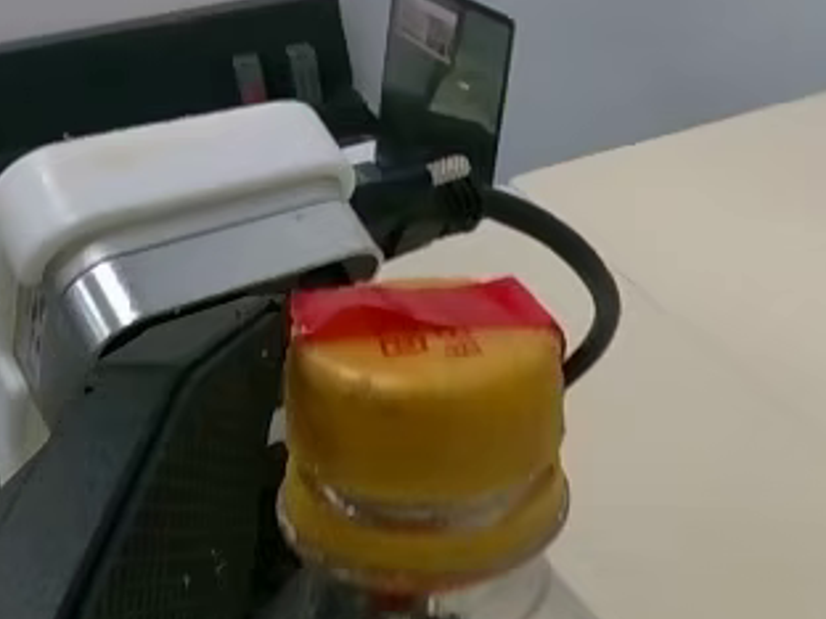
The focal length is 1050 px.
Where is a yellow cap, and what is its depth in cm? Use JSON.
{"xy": [422, 387], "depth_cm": 9.5}
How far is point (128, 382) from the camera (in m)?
0.076
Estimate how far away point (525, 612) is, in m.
0.112
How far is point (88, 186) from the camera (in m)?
0.132
